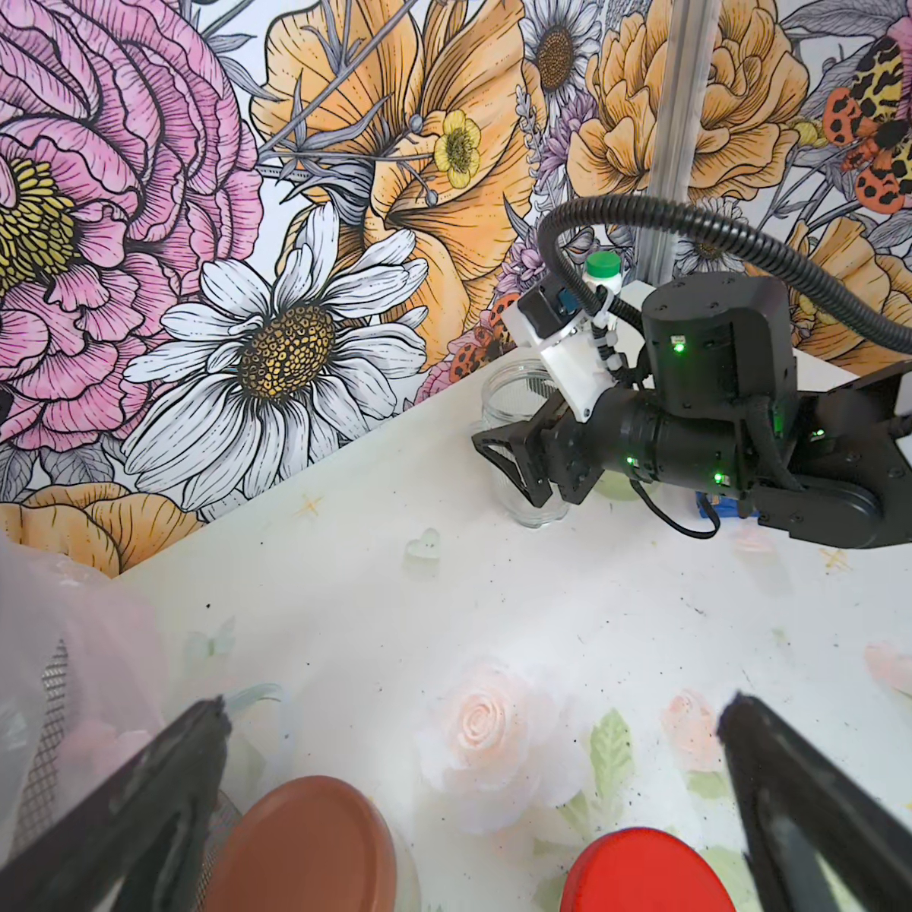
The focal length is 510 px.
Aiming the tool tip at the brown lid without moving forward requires 3.1 in left and 6.9 in down.
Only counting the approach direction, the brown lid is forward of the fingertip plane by 2.6 in.
